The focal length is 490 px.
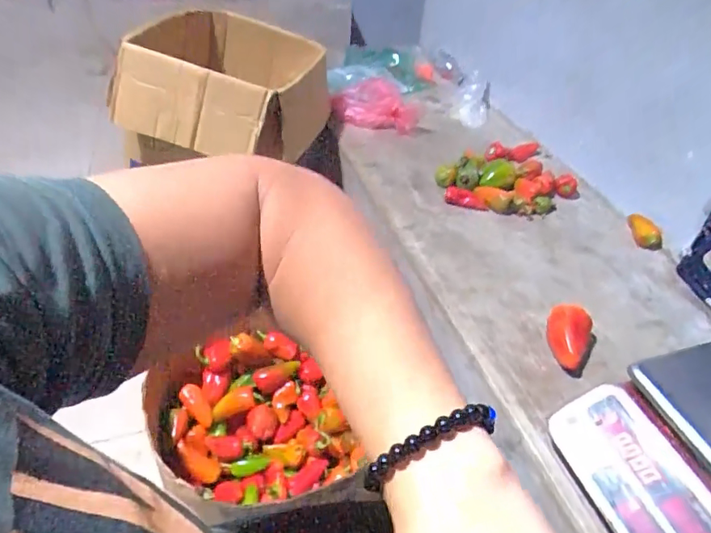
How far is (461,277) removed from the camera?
73.7 centimetres

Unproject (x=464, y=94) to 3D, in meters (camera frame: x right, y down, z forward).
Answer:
(0.241, -0.381, 1.095)

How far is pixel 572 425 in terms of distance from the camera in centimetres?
51.1

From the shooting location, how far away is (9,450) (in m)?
0.140

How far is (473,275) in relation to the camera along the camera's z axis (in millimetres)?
743

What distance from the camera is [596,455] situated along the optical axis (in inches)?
19.23

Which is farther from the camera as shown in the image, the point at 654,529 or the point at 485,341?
the point at 485,341

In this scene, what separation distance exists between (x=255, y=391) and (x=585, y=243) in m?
0.643

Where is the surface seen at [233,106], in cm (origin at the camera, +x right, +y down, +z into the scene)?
(-20.2, -26.5, 81.6)

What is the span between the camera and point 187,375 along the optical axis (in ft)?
2.898

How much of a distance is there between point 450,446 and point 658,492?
0.381 m

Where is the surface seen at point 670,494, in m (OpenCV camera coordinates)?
(0.287, 0.208, 0.450)

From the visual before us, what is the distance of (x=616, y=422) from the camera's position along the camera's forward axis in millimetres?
497

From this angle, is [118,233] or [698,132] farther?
[698,132]

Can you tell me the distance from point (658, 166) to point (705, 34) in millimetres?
421

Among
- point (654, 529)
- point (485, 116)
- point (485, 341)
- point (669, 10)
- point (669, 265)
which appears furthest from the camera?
point (669, 10)

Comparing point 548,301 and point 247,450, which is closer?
point 548,301

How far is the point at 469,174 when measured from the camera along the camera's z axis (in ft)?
2.936

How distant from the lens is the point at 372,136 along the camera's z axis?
3.424 ft

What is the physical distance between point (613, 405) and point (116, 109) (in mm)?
951

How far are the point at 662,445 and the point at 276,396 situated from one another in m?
0.625

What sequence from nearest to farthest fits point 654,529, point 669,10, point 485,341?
point 654,529
point 485,341
point 669,10

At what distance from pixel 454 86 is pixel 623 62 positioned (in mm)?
604
